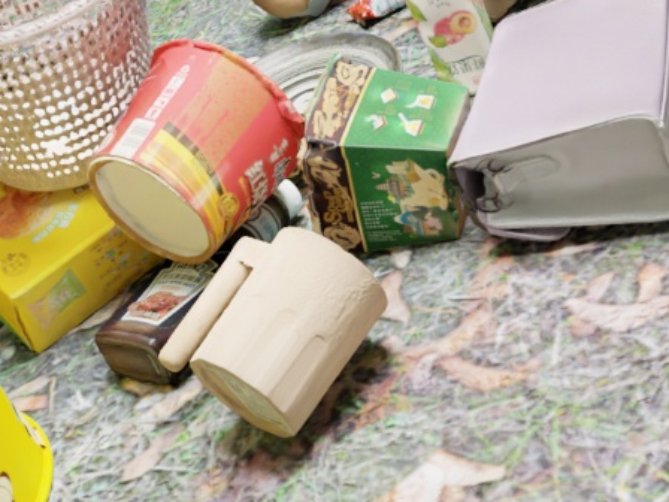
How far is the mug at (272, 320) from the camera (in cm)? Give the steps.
Opposite edges: (336, 244), (222, 403)
Actual span ≈ 12.4 cm
Span in the image = √((336 - 222)² + (403 - 244)²) = 196 px
Focal length ≈ 1370 px
Depth = focal length × actual span / span in the image = 1370 × 12.4 / 196 = 86.7 cm
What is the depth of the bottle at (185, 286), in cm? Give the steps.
Opposite edges: (298, 188), (114, 373)
Actual span ≈ 19.0 cm
Span in the image = √((298 - 114)² + (373 - 188)²) = 261 px
Depth = focal length × actual span / span in the image = 1370 × 19.0 / 261 = 99.7 cm
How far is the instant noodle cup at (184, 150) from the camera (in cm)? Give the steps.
Opposite edges: (250, 62), (144, 247)
Actual span ≈ 15.2 cm
Span in the image = √((250 - 144)² + (247 - 62)²) = 213 px
Depth = focal length × actual span / span in the image = 1370 × 15.2 / 213 = 97.8 cm
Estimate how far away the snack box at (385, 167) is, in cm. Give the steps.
Opposite edges: (357, 60), (357, 253)
Actual span ≈ 13.8 cm
Span in the image = 253 - 60 = 193 px
Depth = focal length × actual span / span in the image = 1370 × 13.8 / 193 = 98.0 cm
